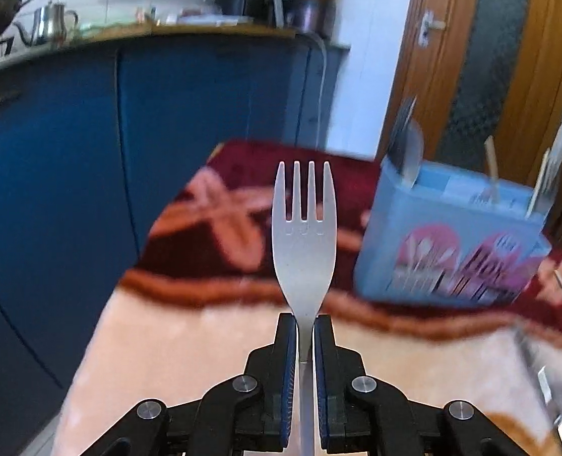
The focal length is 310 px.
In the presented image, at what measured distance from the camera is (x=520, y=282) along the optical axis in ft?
0.792

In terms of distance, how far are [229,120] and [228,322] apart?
0.775 m

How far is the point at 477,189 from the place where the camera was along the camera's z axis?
0.251m

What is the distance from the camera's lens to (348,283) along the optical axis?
0.267 meters

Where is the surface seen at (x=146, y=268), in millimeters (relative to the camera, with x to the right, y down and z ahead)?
(-119, 34, 256)

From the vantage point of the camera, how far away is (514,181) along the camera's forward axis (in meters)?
1.220

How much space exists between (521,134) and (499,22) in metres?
0.553

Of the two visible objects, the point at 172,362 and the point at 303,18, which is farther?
the point at 303,18

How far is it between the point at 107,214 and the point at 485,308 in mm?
699

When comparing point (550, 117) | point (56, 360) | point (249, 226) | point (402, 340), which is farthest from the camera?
point (550, 117)

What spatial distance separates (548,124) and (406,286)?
1.487 m

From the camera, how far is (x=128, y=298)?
224 mm

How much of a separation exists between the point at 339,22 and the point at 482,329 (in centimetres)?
159.3

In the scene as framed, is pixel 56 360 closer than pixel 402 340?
No

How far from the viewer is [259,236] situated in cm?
30.5

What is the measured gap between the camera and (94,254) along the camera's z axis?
2.010 ft

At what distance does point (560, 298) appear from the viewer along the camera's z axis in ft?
0.842

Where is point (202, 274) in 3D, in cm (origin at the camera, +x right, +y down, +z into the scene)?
(-6.7, 3.8, 25.7)

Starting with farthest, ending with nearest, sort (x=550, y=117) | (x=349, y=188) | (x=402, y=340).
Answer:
(x=550, y=117) > (x=349, y=188) > (x=402, y=340)

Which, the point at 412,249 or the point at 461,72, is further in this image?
the point at 461,72

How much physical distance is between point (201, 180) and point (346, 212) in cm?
18.5

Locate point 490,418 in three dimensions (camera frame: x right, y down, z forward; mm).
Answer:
(148, 136, 154)

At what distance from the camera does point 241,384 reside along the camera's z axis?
7.4cm
